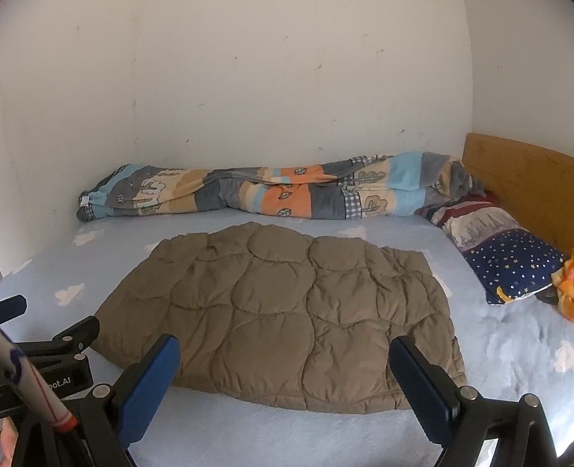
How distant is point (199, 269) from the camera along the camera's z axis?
0.368m

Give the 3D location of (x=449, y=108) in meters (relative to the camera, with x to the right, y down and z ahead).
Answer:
(0.852, -0.688, 1.073)

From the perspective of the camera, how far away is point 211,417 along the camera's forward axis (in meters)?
0.246

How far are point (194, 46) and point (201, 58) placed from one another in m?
0.092

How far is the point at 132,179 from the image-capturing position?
3.281 feet

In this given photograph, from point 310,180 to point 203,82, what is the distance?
820 mm

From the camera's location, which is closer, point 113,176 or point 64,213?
point 64,213

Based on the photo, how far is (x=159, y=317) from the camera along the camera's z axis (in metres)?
0.299

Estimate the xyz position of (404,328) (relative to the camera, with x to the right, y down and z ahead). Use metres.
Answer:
(0.152, 0.117, 0.293)

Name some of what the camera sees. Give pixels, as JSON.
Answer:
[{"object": "wooden headboard", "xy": [542, 185]}]

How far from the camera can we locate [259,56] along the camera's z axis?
1.083 m

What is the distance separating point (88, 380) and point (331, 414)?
26.8 cm

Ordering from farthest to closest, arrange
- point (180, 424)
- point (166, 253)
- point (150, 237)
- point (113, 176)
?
point (113, 176) > point (150, 237) > point (166, 253) > point (180, 424)

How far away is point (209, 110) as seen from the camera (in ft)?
3.991

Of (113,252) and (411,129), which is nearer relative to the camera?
(113,252)

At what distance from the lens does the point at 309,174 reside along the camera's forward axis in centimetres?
95.8

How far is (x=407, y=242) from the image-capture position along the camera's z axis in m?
0.712

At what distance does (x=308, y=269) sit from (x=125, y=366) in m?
0.292
